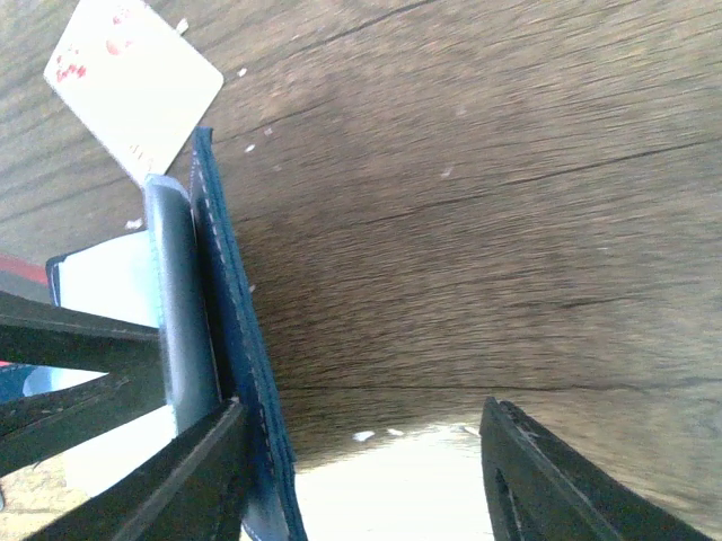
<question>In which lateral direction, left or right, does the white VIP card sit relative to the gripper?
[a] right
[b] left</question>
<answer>b</answer>
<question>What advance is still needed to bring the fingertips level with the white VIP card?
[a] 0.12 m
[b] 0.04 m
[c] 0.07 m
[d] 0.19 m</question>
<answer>a</answer>
